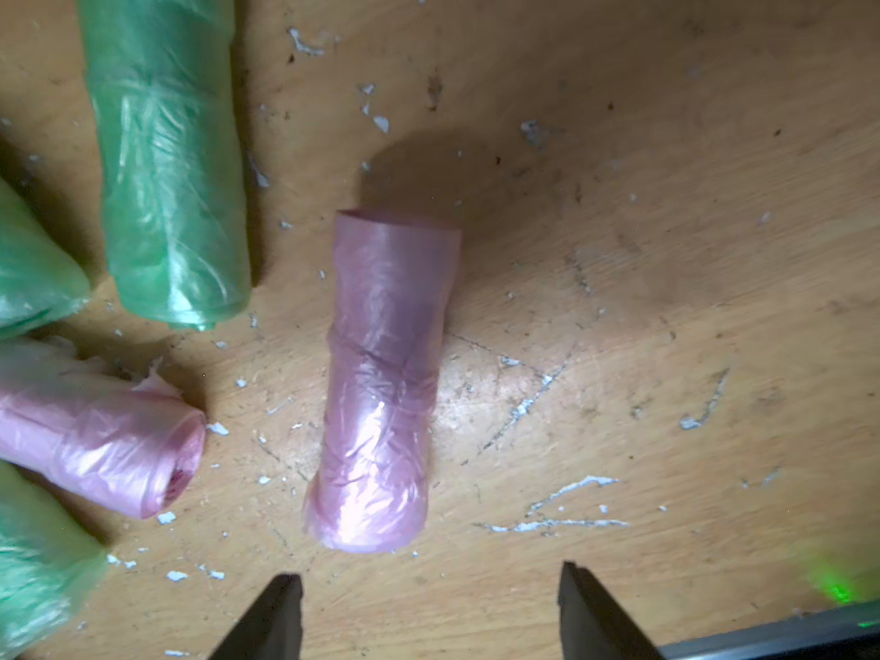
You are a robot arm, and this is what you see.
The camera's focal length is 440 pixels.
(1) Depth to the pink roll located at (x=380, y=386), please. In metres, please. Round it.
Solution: Roughly 0.13 m.
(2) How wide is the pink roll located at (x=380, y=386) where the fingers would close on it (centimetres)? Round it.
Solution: 3 cm or so.
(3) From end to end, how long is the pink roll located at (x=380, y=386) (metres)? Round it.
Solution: I'd say 0.10 m.
